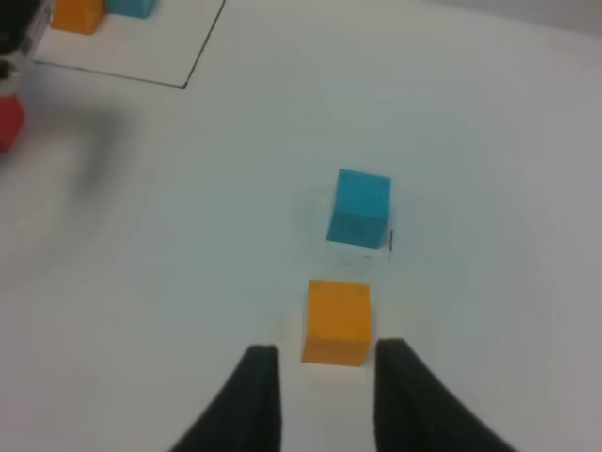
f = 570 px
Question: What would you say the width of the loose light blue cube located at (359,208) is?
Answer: 4.1 centimetres.

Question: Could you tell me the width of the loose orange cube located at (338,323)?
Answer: 4.0 centimetres.

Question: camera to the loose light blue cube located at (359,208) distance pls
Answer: 41.1 centimetres.

